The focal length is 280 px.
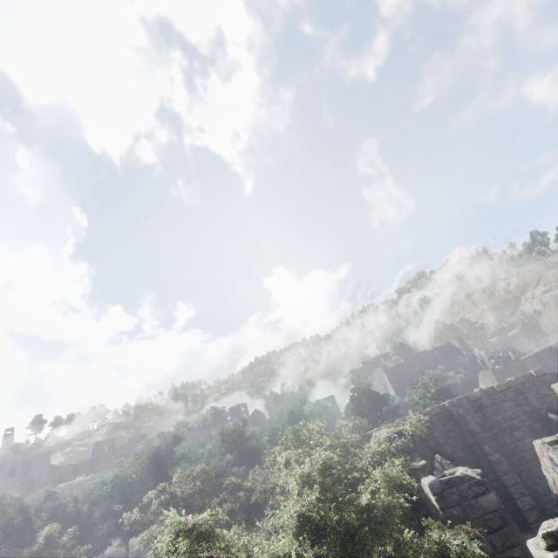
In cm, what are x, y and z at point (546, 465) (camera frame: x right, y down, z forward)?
(957, 667, 999)

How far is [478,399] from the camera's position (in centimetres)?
1627

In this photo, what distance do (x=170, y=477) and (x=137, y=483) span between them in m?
3.46

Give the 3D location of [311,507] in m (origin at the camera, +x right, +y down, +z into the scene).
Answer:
(0.58, 4.04, 4.92)

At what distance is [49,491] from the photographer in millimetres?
28016

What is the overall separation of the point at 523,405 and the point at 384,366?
164 ft

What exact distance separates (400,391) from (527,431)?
1962 inches

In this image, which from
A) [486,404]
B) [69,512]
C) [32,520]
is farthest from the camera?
[69,512]

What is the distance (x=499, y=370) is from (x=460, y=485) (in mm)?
42446

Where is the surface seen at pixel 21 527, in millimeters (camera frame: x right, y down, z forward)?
(-22552, 21713, 24422)

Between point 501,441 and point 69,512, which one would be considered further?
point 69,512

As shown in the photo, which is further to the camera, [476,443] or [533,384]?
[533,384]

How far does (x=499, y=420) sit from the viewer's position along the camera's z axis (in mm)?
15672

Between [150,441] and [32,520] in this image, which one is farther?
[150,441]

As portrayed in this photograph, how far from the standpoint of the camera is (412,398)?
51656mm

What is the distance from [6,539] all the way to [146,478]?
11430 mm

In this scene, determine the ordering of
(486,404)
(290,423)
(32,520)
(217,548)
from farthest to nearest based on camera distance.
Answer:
(290,423) > (32,520) > (486,404) > (217,548)

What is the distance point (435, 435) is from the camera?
15.9 metres

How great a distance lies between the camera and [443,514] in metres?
6.71

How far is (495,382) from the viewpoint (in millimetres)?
39031

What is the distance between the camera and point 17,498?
25.9 m

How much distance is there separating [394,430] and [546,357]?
43.0 meters

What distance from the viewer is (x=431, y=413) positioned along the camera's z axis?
53.7 ft
